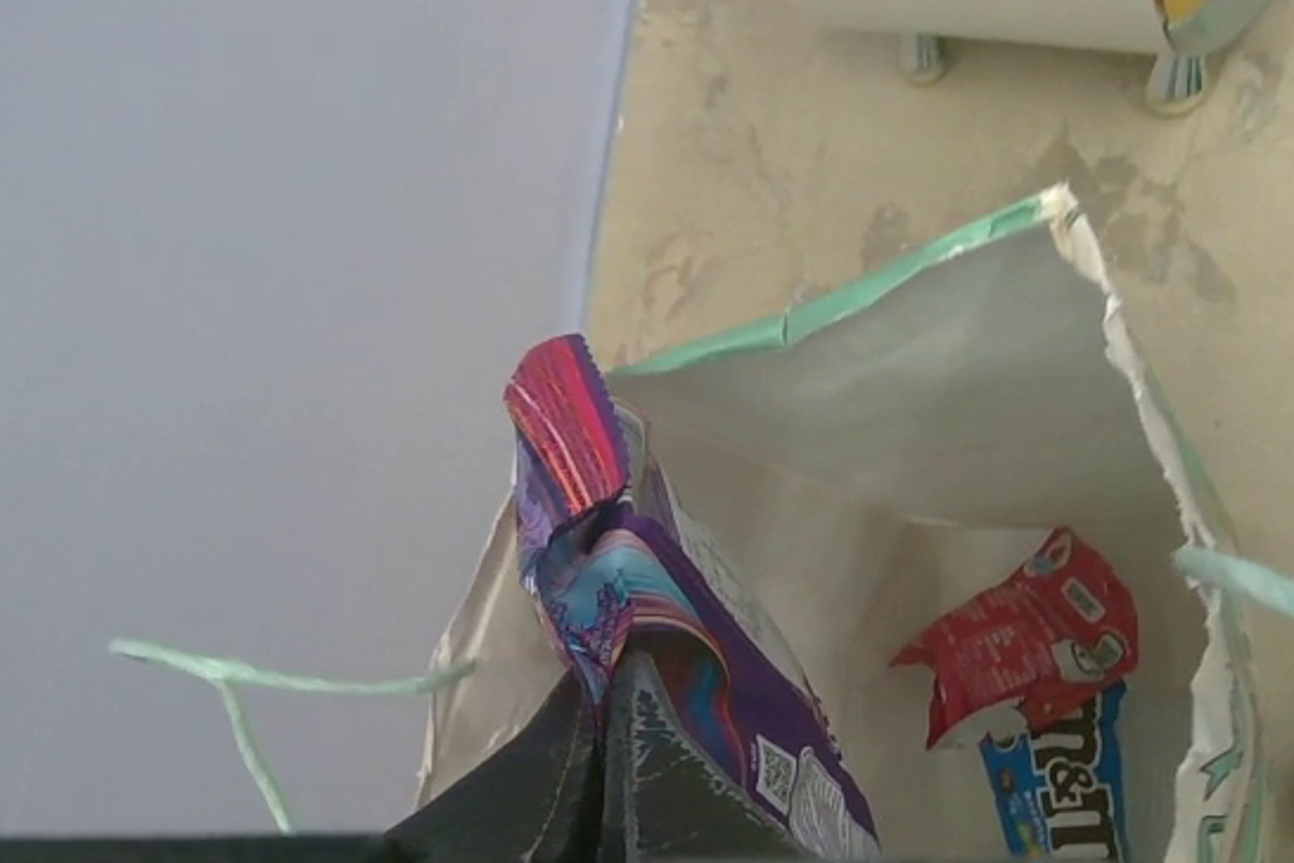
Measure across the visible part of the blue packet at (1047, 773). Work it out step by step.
Physical size ~ 5.0 cm
Edges: (989, 774), (1122, 772)
Size in pixels = sqrt((1122 - 989)**2 + (774 - 772)**2) = 133 px
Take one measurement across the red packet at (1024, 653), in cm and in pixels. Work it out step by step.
Physical size ~ 9.4 cm
Edges: (929, 726), (1119, 581)
Size in pixels = sqrt((1119 - 929)**2 + (726 - 581)**2) = 239 px
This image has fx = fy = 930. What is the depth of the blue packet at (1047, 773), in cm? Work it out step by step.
Depth = focal length * physical size / size in pixels = 930 * 5.0 / 133 = 35.0 cm
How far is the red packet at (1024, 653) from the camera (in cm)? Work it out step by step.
Depth = focal length * physical size / size in pixels = 930 * 9.4 / 239 = 36.6 cm
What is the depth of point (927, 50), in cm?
46.3
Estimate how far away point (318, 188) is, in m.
0.43
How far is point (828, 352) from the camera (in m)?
0.20
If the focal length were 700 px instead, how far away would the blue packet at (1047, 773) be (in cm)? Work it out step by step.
Depth = focal length * physical size / size in pixels = 700 * 5.0 / 133 = 26.3 cm
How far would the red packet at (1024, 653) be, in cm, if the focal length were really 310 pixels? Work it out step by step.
Depth = focal length * physical size / size in pixels = 310 * 9.4 / 239 = 12.2 cm
